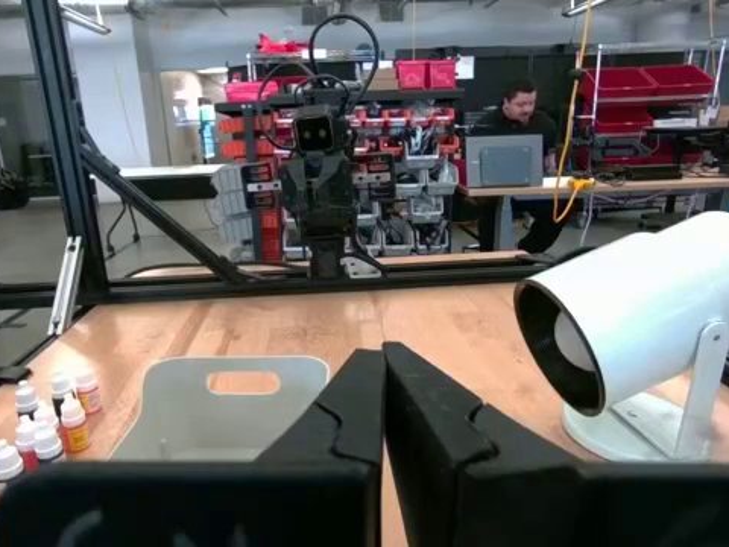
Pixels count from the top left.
Distance of pixel (x=568, y=360) relative to pixel (x=643, y=430)? (Unit: m) Just the number. 0.08
What is the Euclidean distance between pixel (x=620, y=154) and pixel (x=447, y=143)? (Unit: m) Just the number. 1.25
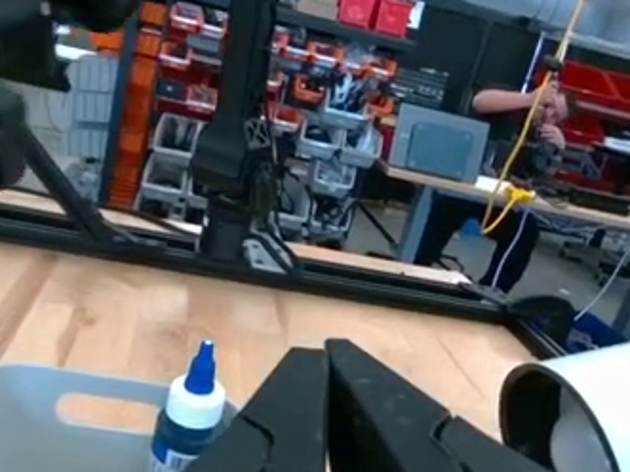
Distance of pixel (x=153, y=111) relative to pixel (x=18, y=427)? (Unit: m) Just the number. 2.18
What is the Euclidean distance between pixel (x=322, y=2) and pixel (x=191, y=254)? (Unit: m) Just the number. 1.68
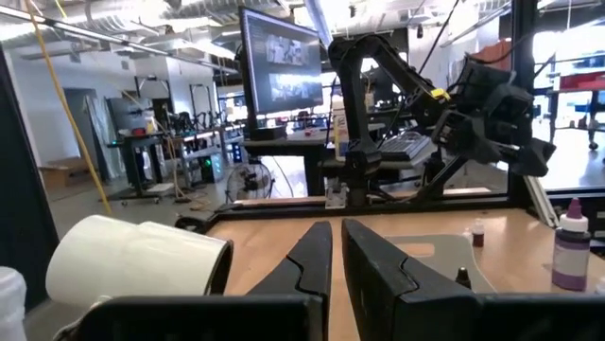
Distance of pixel (x=182, y=185) relative to pixel (x=303, y=145)? (Unit: m) Just the number. 3.67
What is the Euclidean distance between pixel (x=340, y=255) and pixel (x=213, y=96)? (Unit: m) Just the number. 4.75
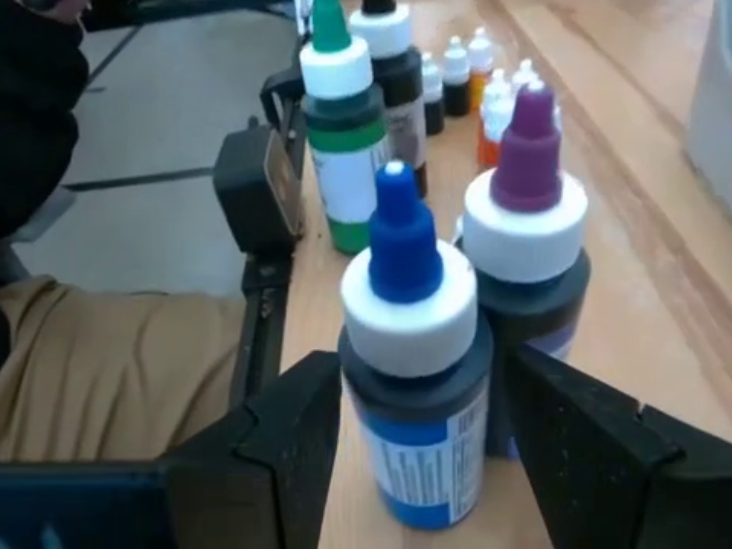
Distance of pixel (x=629, y=371) relative to pixel (x=150, y=212)? (Unit: m) Just the number. 1.76
What is the Euclidean distance between pixel (x=121, y=267) and pixel (x=206, y=29)? (Unit: m) Just the number. 2.12
